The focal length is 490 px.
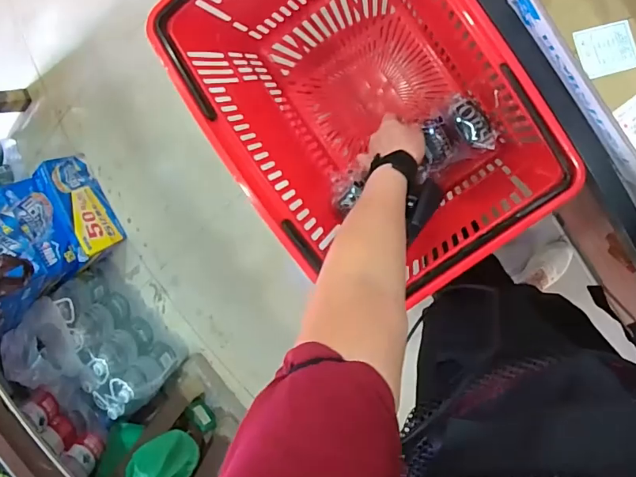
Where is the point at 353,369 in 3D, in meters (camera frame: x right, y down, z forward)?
(0.018, 0.075, 0.274)

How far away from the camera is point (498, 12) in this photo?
44.2cm

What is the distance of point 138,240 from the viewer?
59.84 inches

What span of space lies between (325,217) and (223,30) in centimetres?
31.2

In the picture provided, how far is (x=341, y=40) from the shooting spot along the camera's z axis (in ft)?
2.419

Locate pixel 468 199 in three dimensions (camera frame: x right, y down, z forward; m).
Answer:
(0.208, -0.054, 0.650)

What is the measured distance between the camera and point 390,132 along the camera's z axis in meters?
0.572

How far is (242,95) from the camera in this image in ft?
2.082

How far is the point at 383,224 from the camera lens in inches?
16.33

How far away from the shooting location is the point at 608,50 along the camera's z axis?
1.267ft

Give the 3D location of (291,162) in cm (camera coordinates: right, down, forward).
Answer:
(-3.8, -9.9, 64.9)

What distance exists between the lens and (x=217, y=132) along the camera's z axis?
1.805 ft

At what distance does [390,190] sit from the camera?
0.470 meters

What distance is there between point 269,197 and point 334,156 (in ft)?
0.754
